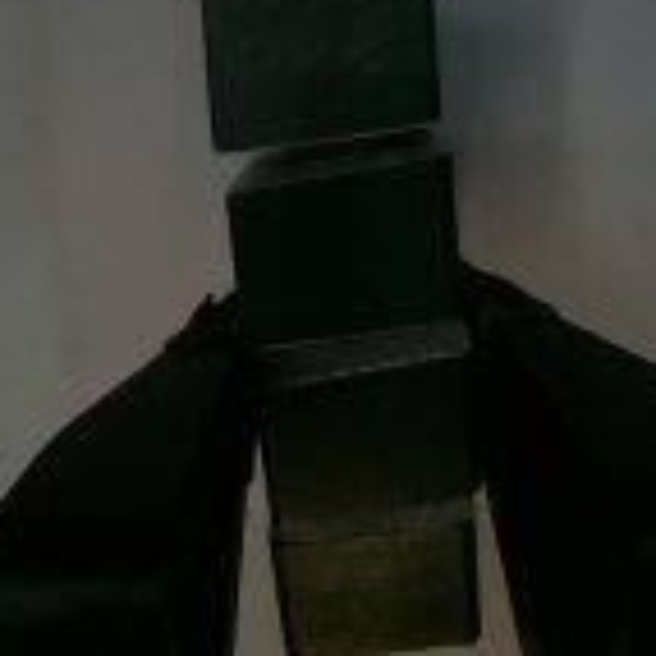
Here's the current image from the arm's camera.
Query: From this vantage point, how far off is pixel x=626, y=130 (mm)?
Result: Looks like 145 millimetres.
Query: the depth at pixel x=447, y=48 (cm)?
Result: Looks like 14.7 centimetres.
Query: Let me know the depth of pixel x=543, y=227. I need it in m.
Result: The depth is 0.154 metres.
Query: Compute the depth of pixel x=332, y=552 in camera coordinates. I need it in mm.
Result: Approximately 107 millimetres.
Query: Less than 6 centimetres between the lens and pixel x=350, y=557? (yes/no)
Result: no
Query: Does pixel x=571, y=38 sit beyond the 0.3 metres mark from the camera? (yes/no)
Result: no
